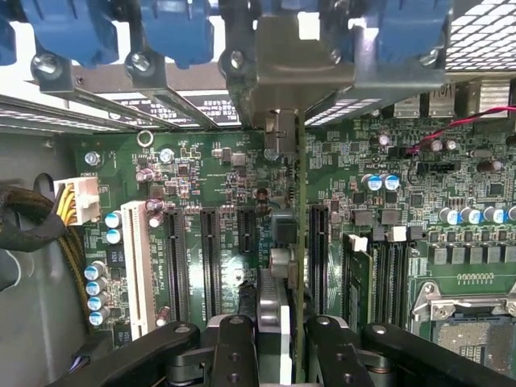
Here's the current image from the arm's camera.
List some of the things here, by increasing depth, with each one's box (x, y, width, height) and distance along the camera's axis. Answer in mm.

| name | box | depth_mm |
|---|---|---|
| blue plastic clip | [20, 0, 99, 68] | 55 |
| blue plastic clip | [139, 0, 75, 69] | 56 |
| blue plastic clip | [365, 0, 86, 64] | 57 |
| black cable bundle | [0, 186, 89, 144] | 141 |
| white power connector | [53, 177, 48, 49] | 164 |
| blue silver capacitor | [381, 174, 19, 17] | 171 |
| white expansion slot | [121, 201, 35, 140] | 172 |
| blue silver capacitor | [361, 174, 22, 17] | 172 |
| blue silver capacitor | [105, 210, 17, 19] | 173 |
| black expansion slot | [309, 205, 20, 109] | 175 |
| blue silver capacitor | [84, 260, 22, 21] | 176 |
| blue silver capacitor | [85, 277, 22, 19] | 176 |
| blue silver capacitor | [87, 291, 21, 20] | 177 |
| black expansion slot | [200, 208, 22, 114] | 177 |
| black expansion slot | [164, 209, 25, 112] | 177 |
| black expansion slot | [237, 206, 19, 48] | 178 |
| blue silver capacitor | [89, 306, 21, 21] | 178 |
| green computer motherboard | [72, 119, 444, 257] | 185 |

